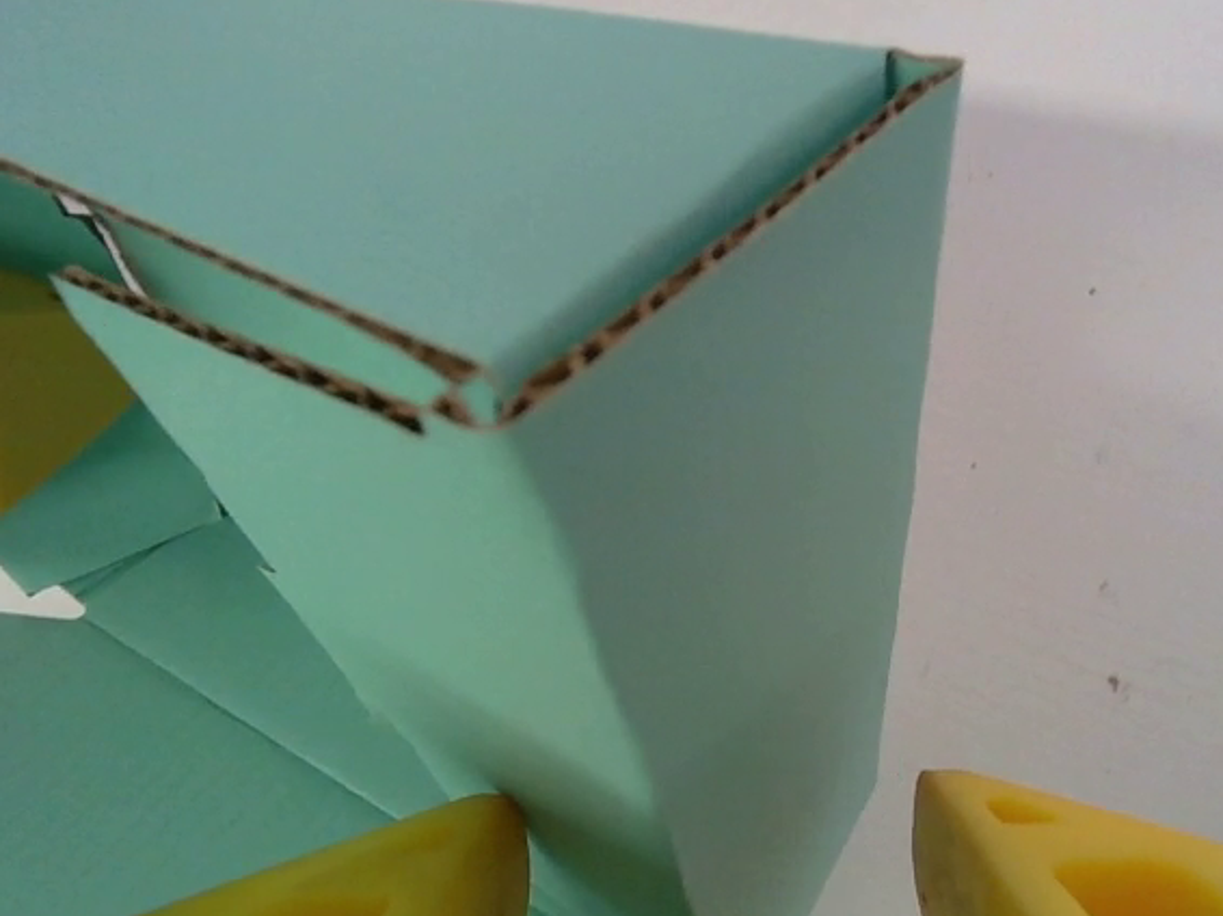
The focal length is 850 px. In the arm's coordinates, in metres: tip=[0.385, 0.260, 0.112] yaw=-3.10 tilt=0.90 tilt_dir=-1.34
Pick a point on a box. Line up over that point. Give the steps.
Box: pixel (714, 543)
Going straight down, the gripper lands at: (704, 818)
Offset right in the picture ≈ 0.011 m
Offset up in the picture ≈ 0.017 m
Picture right, in the arm's axes = (cos(yaw), sin(yaw)) = (cos(-3.10), sin(-3.10)) = (-0.999, -0.042)
Picture up, in the arm's axes = (-sin(yaw), cos(yaw)) = (0.042, -0.999)
Move = offset right × picture right + offset up × picture up = 0.011 × (-0.999, -0.042) + 0.017 × (0.042, -0.999) = (-0.010, -0.017) m
Target = tip + move = (0.385, 0.260) + (-0.010, -0.017) = (0.375, 0.243) m
Length of the move = √((-0.010)² + (-0.017)²) = 0.01972 m
Lined up before the move (within 0.02 m)? 0.01972 < 0.02, so yes
